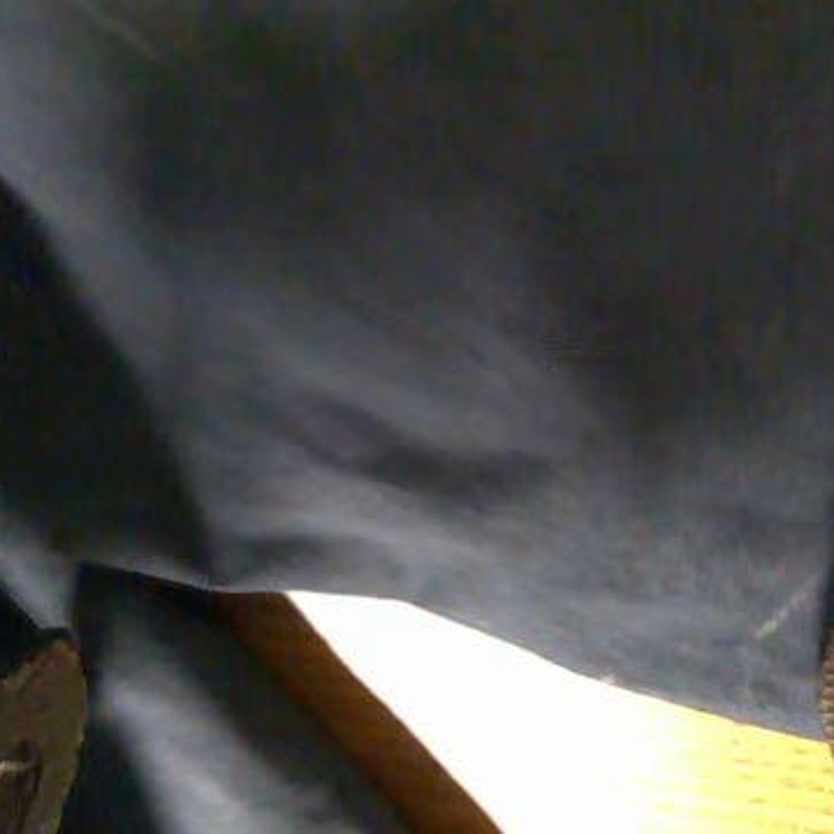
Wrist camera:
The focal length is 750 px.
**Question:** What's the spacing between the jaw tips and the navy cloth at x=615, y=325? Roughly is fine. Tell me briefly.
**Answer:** From the fingertips, the distance to the navy cloth at x=615, y=325 comes to 2 inches.

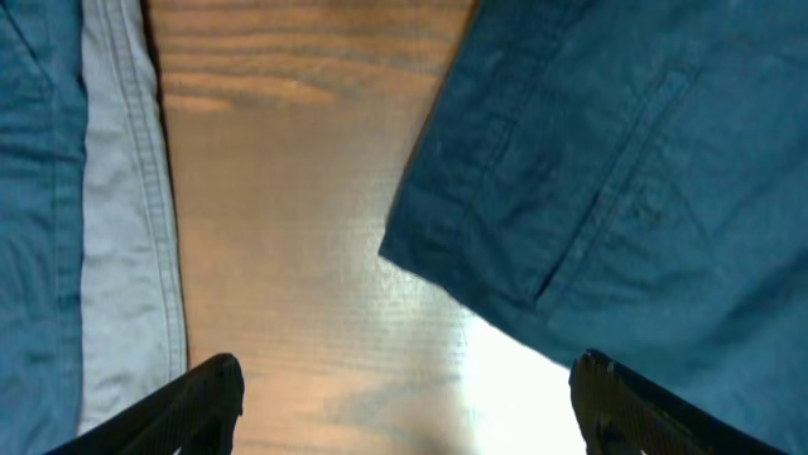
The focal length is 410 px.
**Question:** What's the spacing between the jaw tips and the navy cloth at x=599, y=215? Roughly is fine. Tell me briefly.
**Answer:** From the fingertips, the distance to the navy cloth at x=599, y=215 comes to 7 inches.

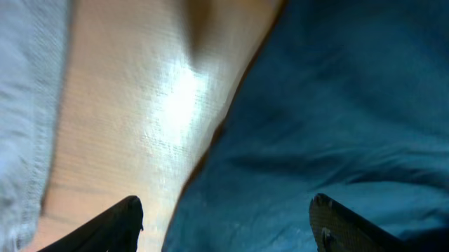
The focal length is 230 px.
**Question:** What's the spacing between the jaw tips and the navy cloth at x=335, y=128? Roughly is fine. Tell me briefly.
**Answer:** From the fingertips, the distance to the navy cloth at x=335, y=128 comes to 4 inches.

